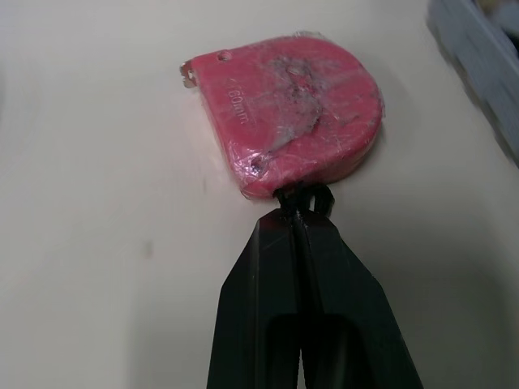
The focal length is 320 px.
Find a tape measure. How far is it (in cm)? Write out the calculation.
Position in the image: (292, 106)
Edges: (215, 132), (378, 89)
Span in the image = √((378 - 215)² + (132 - 89)²) = 169 px
Actual span ≈ 5.4 cm
Distance from the camera = focal length × actual span / span in the image = 320 × 5.4 / 169 = 10.2 cm
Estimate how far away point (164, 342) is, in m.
0.084
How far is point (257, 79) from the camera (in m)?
0.103
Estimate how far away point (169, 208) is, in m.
0.099
